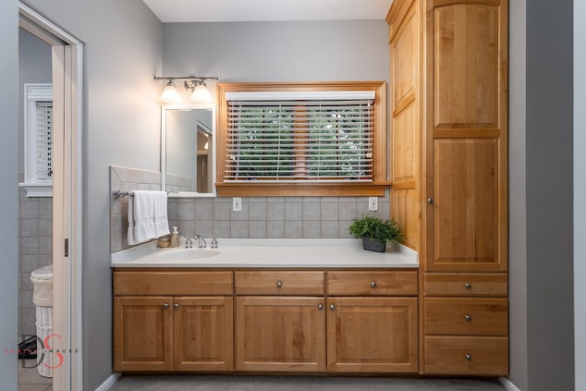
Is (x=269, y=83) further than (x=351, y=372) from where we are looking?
Yes

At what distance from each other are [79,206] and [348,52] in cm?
224

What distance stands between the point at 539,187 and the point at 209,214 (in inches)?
90.0

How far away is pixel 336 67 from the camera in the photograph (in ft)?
8.64

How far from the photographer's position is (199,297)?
6.72 ft

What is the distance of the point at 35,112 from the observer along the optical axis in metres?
2.21

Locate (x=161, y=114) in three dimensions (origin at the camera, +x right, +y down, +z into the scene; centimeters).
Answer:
(-112, -69, 271)

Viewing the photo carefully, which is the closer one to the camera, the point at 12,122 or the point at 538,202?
the point at 12,122

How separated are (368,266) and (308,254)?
459mm

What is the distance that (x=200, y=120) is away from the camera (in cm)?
271

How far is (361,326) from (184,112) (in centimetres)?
218

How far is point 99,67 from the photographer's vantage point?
1883 millimetres

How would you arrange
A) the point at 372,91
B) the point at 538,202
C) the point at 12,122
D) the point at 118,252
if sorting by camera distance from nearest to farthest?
the point at 12,122
the point at 538,202
the point at 118,252
the point at 372,91

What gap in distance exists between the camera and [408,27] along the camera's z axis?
223 cm

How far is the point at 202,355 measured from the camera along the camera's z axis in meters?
2.04

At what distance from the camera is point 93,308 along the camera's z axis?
185 centimetres

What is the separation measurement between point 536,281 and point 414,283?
2.10 feet

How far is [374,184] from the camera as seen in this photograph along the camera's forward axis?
2.58m

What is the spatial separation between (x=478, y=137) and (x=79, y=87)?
2353 millimetres

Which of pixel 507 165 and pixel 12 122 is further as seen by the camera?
pixel 507 165

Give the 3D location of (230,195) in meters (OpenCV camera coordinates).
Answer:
(-0.53, 0.00, 2.67)

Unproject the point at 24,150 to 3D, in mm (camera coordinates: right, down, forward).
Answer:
(-1860, -314, 2201)

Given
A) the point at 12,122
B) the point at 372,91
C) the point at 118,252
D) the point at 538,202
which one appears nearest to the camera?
the point at 12,122
